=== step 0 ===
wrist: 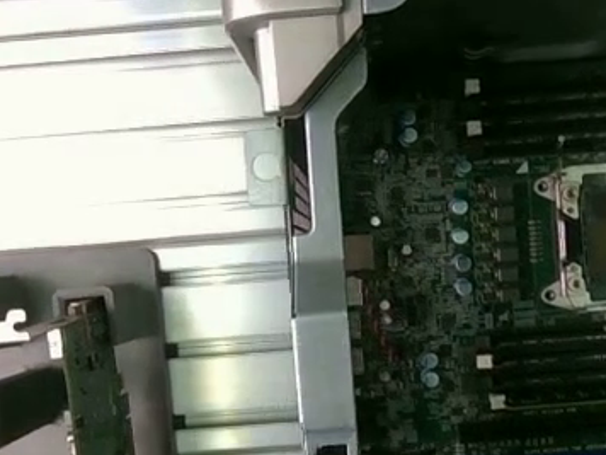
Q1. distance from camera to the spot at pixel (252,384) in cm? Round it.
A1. 37

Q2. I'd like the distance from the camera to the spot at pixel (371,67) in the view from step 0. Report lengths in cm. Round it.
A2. 34

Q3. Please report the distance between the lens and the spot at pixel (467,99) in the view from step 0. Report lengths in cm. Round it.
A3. 34

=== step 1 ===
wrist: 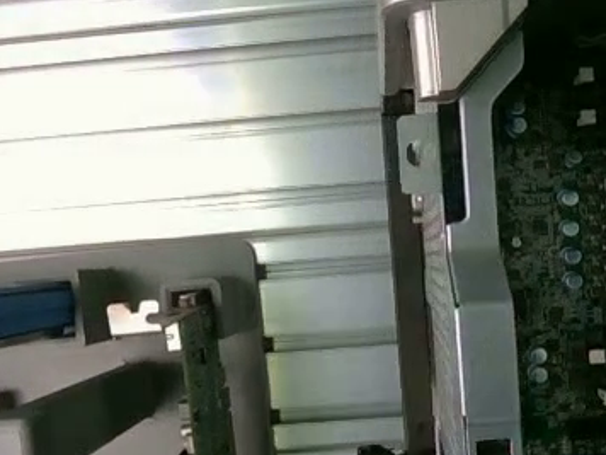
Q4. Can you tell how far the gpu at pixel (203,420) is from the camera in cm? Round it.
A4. 29

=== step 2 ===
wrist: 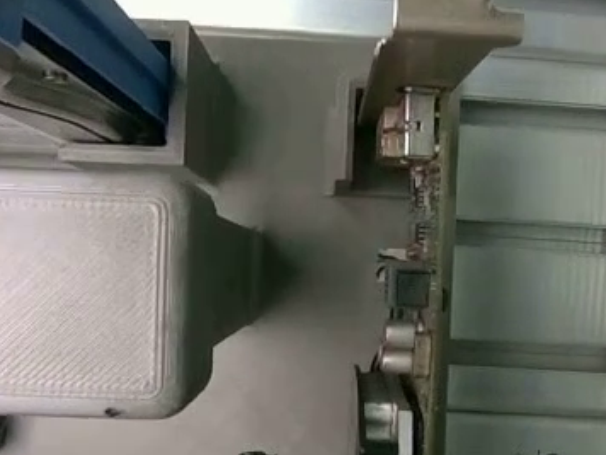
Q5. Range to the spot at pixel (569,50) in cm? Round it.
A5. 22

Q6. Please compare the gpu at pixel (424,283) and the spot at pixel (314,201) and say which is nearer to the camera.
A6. gpu at pixel (424,283)

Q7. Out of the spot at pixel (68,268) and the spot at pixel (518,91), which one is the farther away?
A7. spot at pixel (518,91)

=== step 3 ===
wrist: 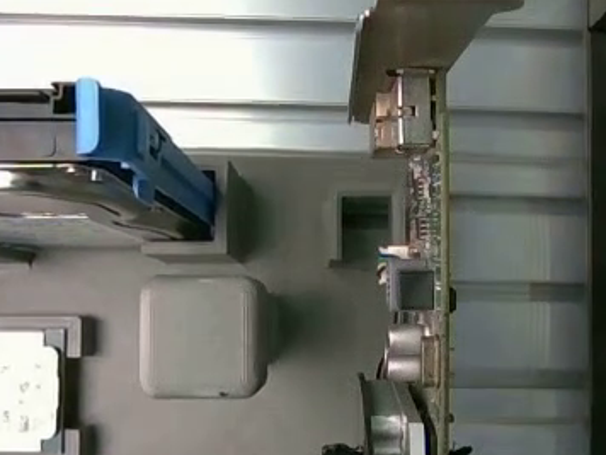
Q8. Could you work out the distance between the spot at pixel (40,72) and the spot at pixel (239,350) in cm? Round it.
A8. 22

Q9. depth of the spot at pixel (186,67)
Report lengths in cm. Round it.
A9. 32

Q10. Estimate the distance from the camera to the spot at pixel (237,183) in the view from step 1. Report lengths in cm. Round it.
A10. 37

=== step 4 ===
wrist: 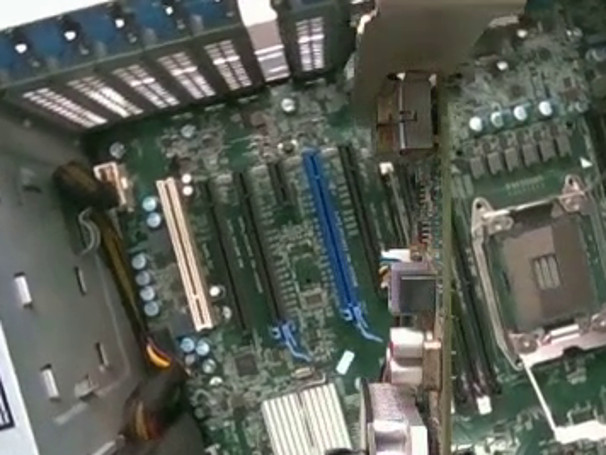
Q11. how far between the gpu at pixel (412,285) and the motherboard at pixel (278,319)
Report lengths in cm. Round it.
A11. 24

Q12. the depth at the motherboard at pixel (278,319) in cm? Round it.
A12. 38

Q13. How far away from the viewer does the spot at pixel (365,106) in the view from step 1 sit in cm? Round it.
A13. 36

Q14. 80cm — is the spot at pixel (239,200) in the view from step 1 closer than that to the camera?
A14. Yes.

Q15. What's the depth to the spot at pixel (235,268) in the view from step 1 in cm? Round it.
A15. 37

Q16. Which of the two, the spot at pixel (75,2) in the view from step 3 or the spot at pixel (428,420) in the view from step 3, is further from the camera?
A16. spot at pixel (75,2) in the view from step 3

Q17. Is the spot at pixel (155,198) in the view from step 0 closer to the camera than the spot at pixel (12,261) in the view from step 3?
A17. No.

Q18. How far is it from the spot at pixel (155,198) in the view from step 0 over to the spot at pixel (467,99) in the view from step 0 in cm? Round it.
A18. 17

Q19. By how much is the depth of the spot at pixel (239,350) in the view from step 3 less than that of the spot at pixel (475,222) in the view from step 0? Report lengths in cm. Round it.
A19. 18

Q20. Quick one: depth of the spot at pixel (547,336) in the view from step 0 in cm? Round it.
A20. 33

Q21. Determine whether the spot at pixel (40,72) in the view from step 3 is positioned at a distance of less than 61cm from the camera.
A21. Yes.

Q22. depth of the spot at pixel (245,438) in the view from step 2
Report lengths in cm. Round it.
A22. 21

